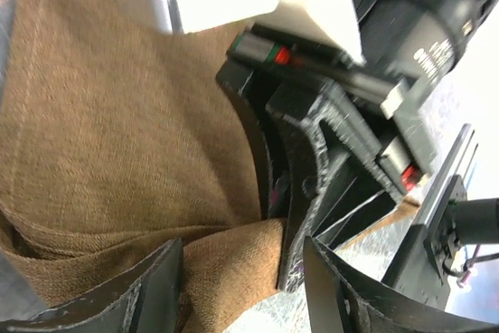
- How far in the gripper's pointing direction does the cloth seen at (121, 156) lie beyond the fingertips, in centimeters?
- The fingertips would draw level with the cloth seen at (121, 156) after a forward move of 4.6 centimetres.
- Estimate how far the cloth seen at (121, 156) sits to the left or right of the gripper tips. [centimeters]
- To be in line with the cloth seen at (121, 156), the fingertips should slide 5.9 centimetres left.
